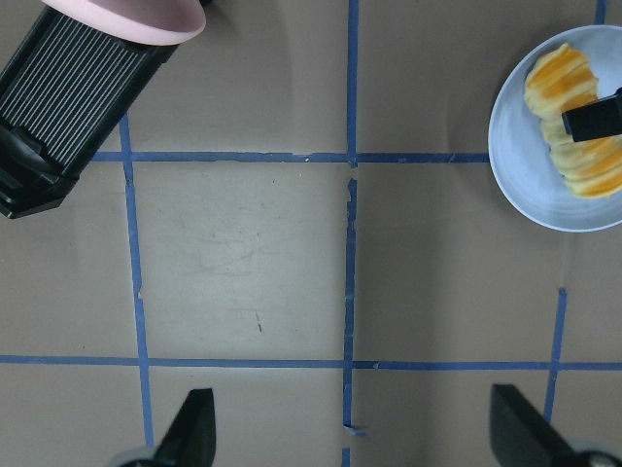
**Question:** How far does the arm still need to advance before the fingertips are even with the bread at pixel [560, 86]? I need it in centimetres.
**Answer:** Still 27.9 centimetres.

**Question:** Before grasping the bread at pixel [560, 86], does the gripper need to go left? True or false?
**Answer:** False.

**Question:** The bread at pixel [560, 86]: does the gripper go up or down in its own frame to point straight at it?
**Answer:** Move up.

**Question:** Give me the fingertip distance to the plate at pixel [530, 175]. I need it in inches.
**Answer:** 15.7 inches in a straight line.

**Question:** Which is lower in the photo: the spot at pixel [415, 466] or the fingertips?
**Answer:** The spot at pixel [415, 466] is lower in the photo.

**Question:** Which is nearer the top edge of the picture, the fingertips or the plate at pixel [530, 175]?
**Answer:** The plate at pixel [530, 175] is closer to the top edge than the fingertips.

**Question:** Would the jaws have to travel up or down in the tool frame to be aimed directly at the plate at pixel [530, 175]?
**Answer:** It's up in the gripper's frame.

